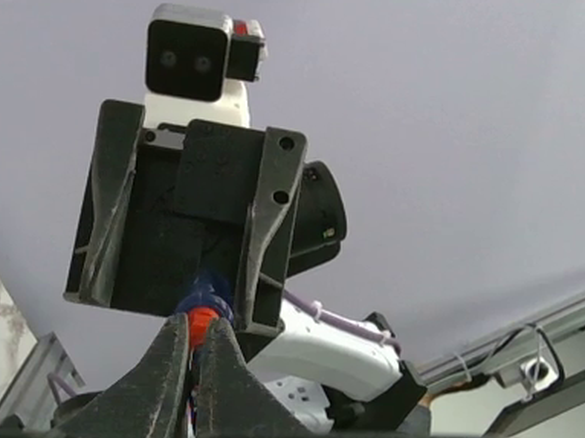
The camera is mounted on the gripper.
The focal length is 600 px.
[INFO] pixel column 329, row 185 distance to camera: 38 centimeters.
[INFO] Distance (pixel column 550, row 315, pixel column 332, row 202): 63 centimeters.
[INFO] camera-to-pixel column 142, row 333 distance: 83 centimeters.
